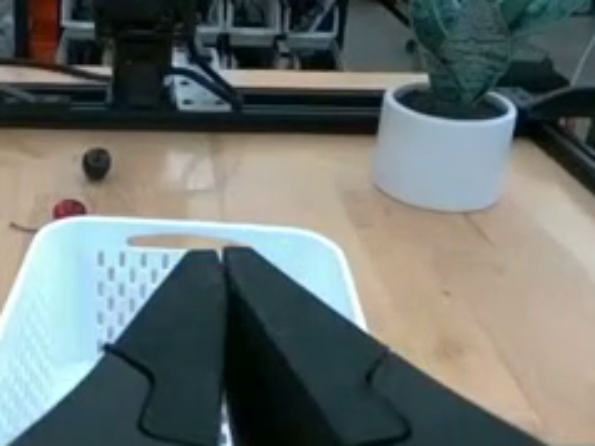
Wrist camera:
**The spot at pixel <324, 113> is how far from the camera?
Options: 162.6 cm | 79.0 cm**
79.0 cm

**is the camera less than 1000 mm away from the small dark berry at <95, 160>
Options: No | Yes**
Yes

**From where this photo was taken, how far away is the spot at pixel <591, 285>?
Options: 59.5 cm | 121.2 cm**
59.5 cm

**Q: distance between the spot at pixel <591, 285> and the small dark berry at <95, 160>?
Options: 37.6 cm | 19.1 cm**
37.6 cm

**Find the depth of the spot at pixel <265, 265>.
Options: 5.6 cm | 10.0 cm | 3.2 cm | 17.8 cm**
10.0 cm

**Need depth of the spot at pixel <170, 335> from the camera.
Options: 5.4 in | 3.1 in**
3.1 in

